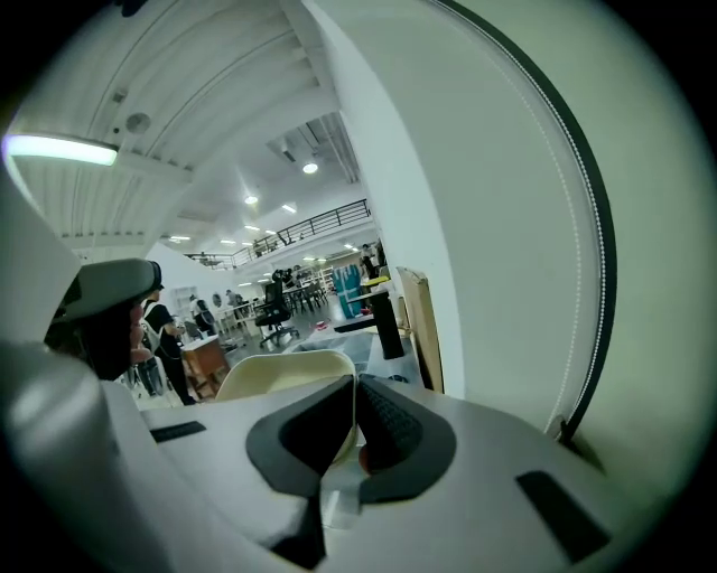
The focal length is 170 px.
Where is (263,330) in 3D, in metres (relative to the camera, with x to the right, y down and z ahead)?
(-1.732, 0.801, 2.814)

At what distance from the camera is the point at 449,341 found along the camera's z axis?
0.192 metres

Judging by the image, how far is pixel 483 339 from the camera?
0.141 m

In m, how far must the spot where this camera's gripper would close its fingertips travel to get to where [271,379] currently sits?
0.106

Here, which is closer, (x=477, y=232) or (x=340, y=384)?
(x=340, y=384)

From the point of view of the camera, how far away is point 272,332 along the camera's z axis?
271.2cm

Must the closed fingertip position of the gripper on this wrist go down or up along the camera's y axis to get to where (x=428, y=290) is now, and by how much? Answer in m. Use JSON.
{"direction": "up", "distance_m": 0.048}

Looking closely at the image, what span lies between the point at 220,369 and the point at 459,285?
8.765ft

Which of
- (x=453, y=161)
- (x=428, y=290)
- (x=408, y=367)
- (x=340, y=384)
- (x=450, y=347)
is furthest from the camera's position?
(x=408, y=367)

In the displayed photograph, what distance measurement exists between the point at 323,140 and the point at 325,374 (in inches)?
265.25

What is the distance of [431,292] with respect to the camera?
23.2cm

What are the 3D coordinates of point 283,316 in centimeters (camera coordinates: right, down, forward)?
(-119.9, 47.0, 257.7)

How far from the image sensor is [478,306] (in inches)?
5.36

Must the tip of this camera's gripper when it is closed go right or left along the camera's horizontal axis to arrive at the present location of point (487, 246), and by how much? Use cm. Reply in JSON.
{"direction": "right", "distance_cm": 11.9}

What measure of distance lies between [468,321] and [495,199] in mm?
115

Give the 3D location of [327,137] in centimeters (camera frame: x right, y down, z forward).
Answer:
(-96.5, -475.1, 424.8)

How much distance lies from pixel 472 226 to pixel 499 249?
1.28 inches

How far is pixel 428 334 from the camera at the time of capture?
260 mm

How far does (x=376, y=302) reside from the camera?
15.79 inches

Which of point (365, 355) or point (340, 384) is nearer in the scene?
point (340, 384)

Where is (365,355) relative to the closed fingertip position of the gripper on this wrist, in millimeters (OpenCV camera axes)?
(38, 227, 556)

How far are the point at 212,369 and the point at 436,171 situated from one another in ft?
8.796

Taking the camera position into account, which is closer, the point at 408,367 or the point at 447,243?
the point at 447,243

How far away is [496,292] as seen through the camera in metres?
0.130

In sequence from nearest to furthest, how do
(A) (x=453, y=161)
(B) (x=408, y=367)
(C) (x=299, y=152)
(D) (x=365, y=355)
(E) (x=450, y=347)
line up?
(A) (x=453, y=161), (E) (x=450, y=347), (B) (x=408, y=367), (D) (x=365, y=355), (C) (x=299, y=152)

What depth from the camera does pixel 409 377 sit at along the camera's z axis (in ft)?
1.077

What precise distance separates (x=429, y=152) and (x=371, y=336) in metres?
0.614
